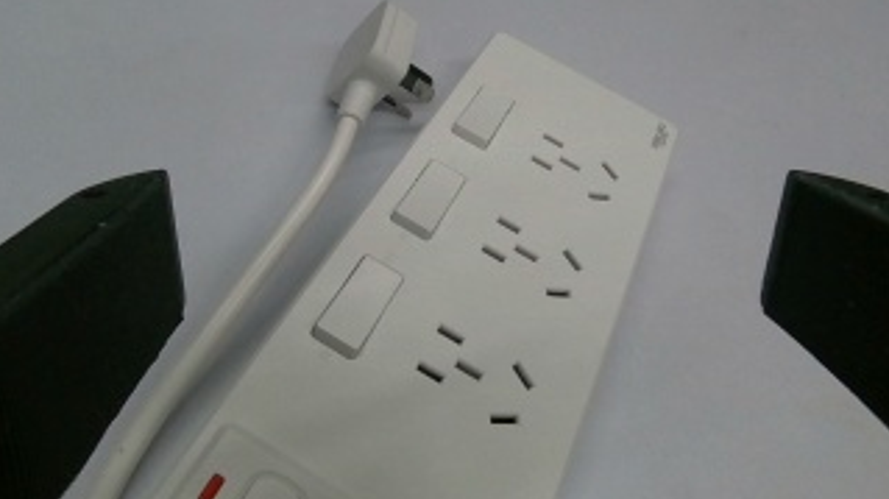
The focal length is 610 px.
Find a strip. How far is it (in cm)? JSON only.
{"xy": [497, 313], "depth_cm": 17.7}
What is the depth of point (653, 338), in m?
0.212
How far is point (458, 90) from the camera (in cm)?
22.4
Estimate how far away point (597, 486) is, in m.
0.180
